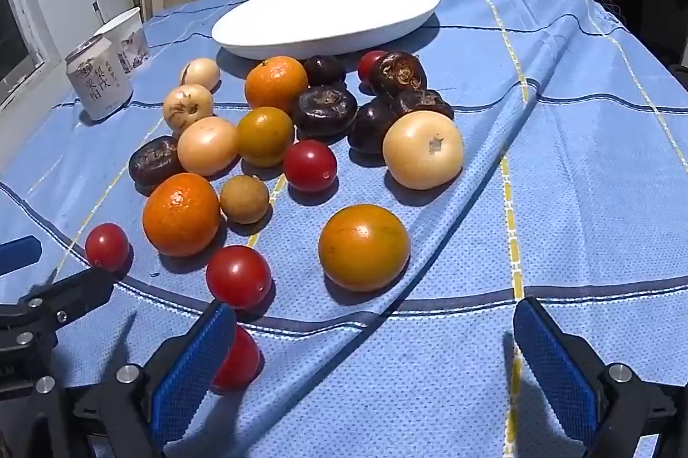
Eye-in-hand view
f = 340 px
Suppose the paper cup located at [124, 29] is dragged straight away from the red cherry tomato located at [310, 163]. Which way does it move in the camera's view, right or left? Left.
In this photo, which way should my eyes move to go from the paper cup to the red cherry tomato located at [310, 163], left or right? Right.
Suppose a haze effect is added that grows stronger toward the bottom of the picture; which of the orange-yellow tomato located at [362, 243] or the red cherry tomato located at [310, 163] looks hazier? The orange-yellow tomato.
